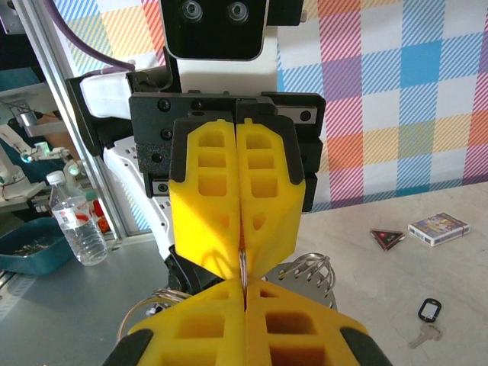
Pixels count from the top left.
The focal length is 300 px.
- What's the actual width across the white label at pixel [73, 217]?
Options: 4.4 cm | 8.7 cm
- 4.4 cm
- Please report the distance between the lens and the small box at pixel [438, 229].
Options: 57.0 cm | 31.5 cm
- 57.0 cm
- Which one is closer to the lens, the silver key at pixel [431, 332] or the small red triangle at pixel [386, 238], in this image?
Options: the small red triangle | the silver key
- the silver key
